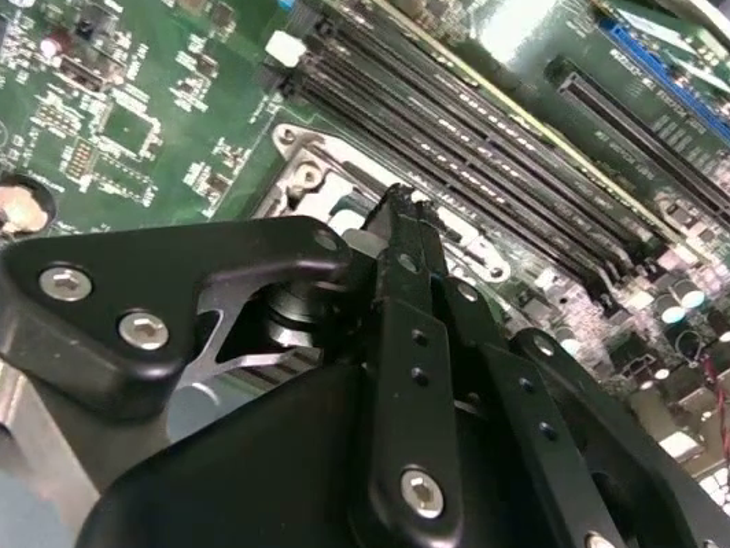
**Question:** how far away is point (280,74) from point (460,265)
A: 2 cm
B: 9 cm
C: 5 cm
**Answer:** B

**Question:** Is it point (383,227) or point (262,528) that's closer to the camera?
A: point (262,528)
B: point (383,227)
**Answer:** A

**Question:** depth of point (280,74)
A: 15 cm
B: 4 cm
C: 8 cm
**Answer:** A

